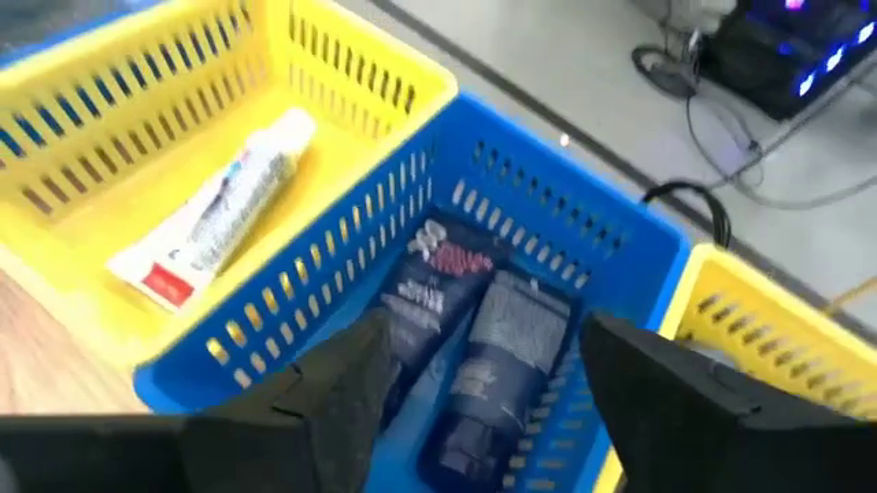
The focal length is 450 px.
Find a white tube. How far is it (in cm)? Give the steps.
Location: (221, 206)
Endpoints: (141, 290), (311, 140)
Apparent size = √((311 - 141)² + (290 - 140)²) = 227 px
Actual size ≈ 9.3 cm
Distance from the camera = focal length × actual size / apparent size = 450 × 9.3 / 227 = 18.4 cm
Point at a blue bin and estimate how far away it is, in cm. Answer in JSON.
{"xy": [548, 233], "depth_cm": 19.6}
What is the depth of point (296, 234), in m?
0.134
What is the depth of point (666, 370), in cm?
7.3
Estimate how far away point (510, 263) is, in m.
0.208
